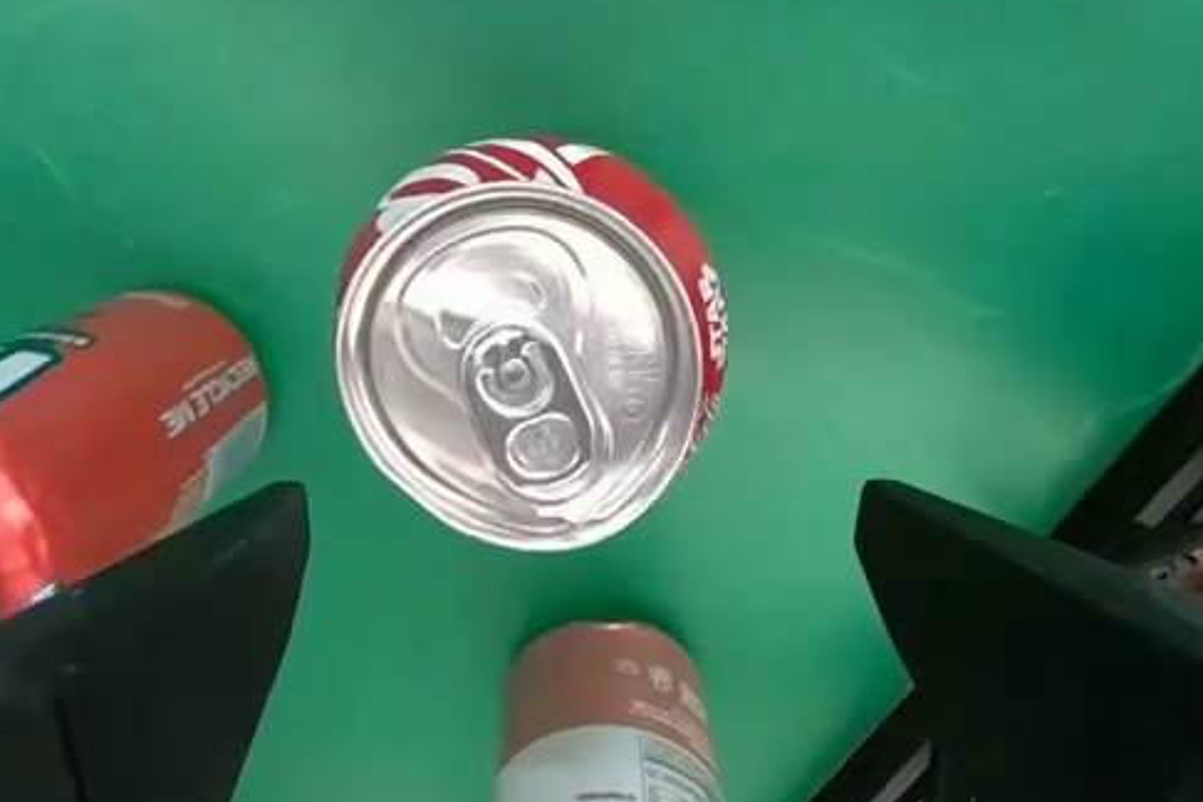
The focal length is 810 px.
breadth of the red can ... 58 mm
